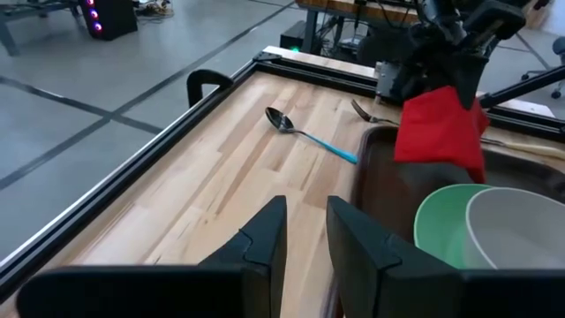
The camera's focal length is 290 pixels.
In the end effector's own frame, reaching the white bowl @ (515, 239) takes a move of 29 centimeters right, 17 centimeters down and 22 centimeters forward.
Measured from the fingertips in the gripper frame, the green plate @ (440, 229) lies 20 centimeters right, 16 centimeters down and 23 centimeters forward.
